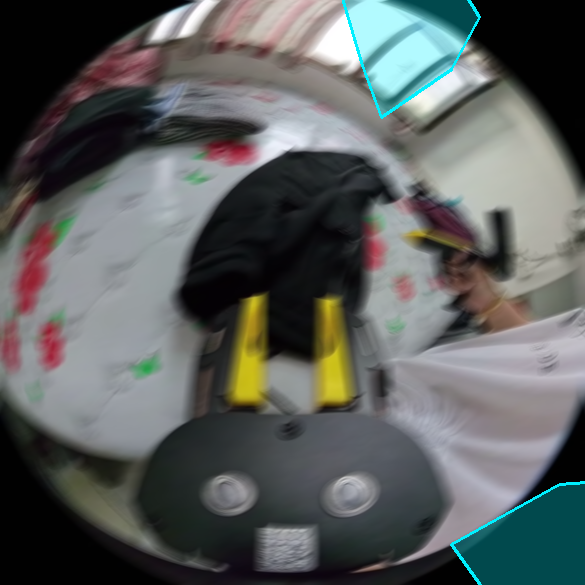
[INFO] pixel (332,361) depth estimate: 7.6 centimetres
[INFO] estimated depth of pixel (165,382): 15.4 centimetres
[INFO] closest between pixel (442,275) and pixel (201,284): pixel (201,284)
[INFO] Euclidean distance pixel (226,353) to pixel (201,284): 12.4 centimetres
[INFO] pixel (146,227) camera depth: 18.9 centimetres
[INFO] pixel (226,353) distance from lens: 7.7 centimetres
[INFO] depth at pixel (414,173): 122.8 centimetres
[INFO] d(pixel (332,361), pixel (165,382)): 20.1 centimetres
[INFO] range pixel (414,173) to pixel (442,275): 147.6 centimetres
